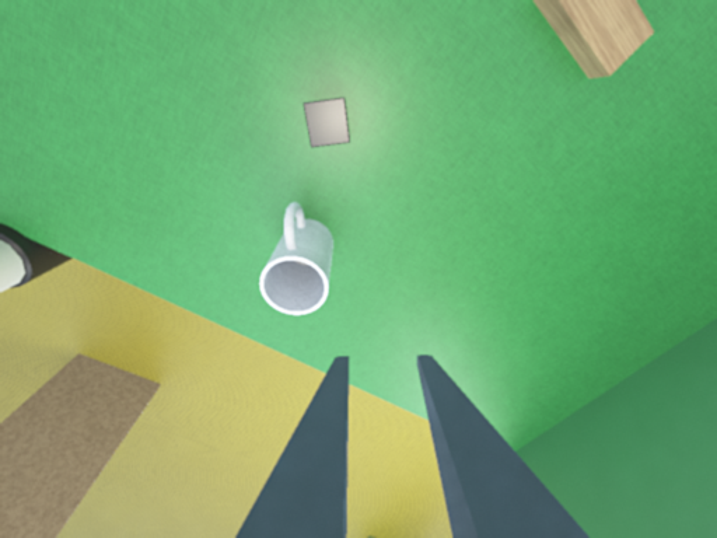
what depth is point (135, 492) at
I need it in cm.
199.6 cm.
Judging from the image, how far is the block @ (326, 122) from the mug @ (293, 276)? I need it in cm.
18.3 cm.
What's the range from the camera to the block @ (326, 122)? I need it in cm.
29.9 cm.
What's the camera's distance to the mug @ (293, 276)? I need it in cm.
37.8 cm.
